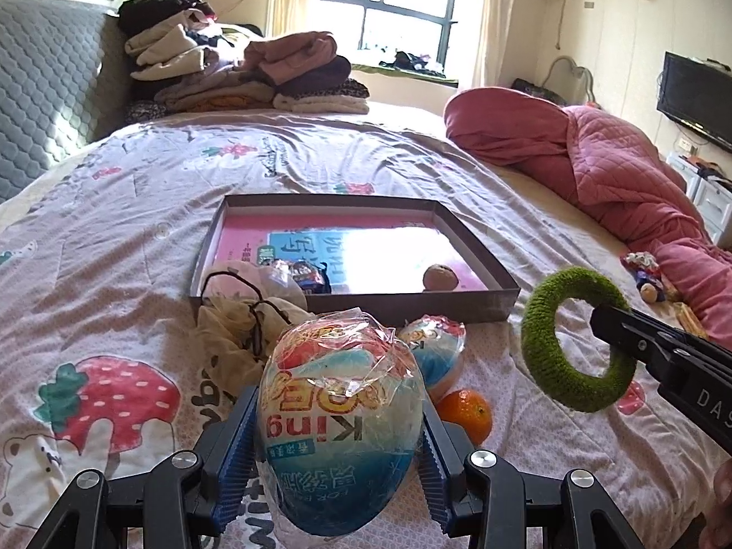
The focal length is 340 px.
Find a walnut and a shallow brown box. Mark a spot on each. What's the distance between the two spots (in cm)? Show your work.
Walnut: pixel (440, 277), depth: about 31.5 cm
Shallow brown box: pixel (498, 307), depth: about 30.7 cm
Difference across the image: about 6.4 cm
Depth difference = 31.5 - 30.7 = 0.8 cm
Straight-line distance = sqrt(difference across the image^2 + depth difference^2) = sqrt(6.4^2 + 0.8^2) = 6.4 cm
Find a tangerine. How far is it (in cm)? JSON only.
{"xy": [465, 412], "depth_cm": 19.9}
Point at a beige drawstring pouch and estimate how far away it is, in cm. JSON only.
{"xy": [232, 335], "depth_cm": 22.5}
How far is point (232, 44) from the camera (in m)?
1.244
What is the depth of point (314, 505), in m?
0.080
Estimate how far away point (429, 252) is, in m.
0.402
